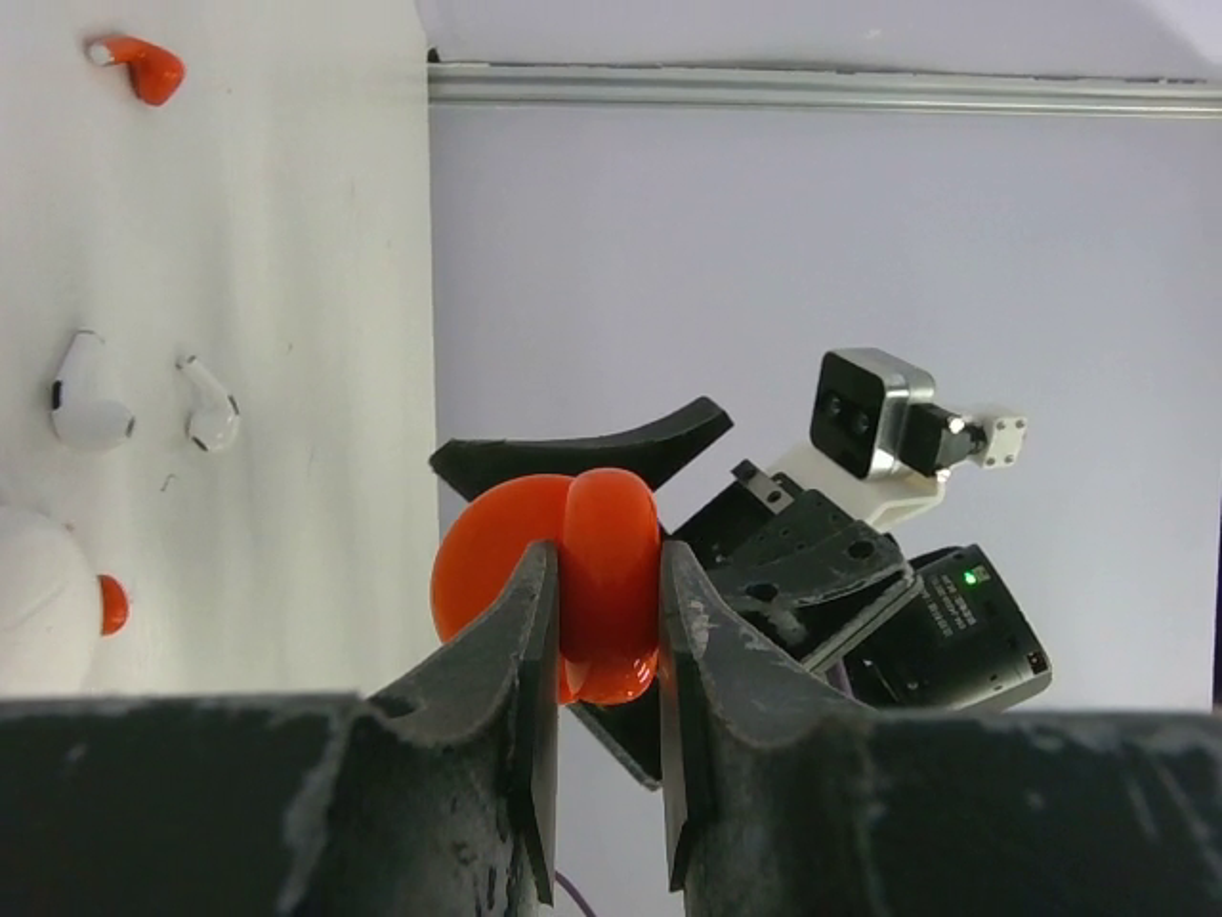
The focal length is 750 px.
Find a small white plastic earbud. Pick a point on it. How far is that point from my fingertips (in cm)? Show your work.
Where the fingertips would meet: at (610, 553), depth ≈ 14.9 cm
Small white plastic earbud: at (90, 421), depth ≈ 18.2 cm
Forward = object depth − fingertip depth = 18.2 − 14.9 = 3.3 cm
Right of the fingertips ≈ -12.9 cm
Down from the fingertips ≈ -2.8 cm
Straight-line distance = √(forward² + right² + down²) = √(3.3² + (-12.9)² + (-2.8)²) = 13.6 cm
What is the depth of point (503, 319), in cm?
79.9
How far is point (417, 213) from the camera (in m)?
0.66
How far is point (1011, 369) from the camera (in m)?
0.84
